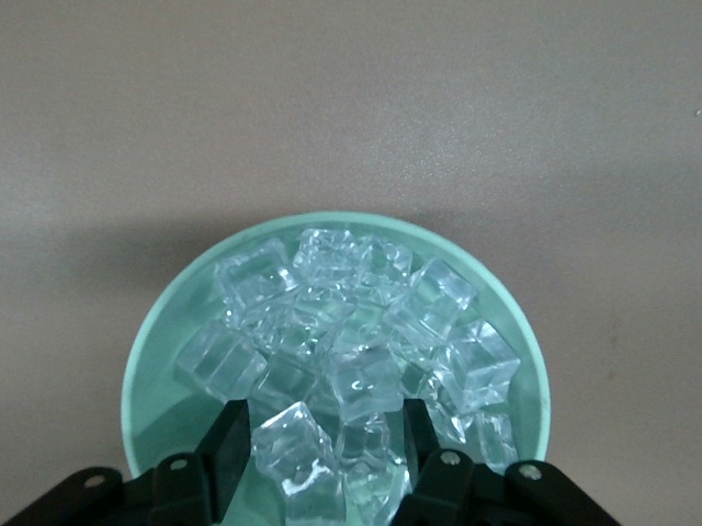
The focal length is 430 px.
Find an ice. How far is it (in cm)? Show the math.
Position in the image: (217, 356)
Endpoints: (194, 336), (251, 386)
Span in pixels = √((251 − 194)² + (386 − 336)²) = 76 px
Actual span ≈ 2.8 cm
Depth = focal length × actual span ÷ span in pixels = 430 × 2.8 ÷ 76 = 15.8 cm
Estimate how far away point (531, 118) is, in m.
0.167
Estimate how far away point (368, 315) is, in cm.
16.2
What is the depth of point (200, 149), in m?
0.169
